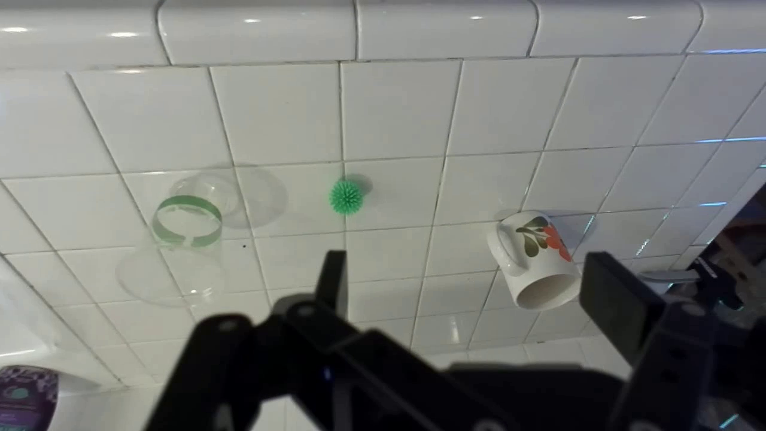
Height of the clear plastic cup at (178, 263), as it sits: 50 mm
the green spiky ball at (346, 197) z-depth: 481 mm
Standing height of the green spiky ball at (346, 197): 18 mm
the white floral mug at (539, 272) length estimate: 131 mm
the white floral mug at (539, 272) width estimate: 80 mm
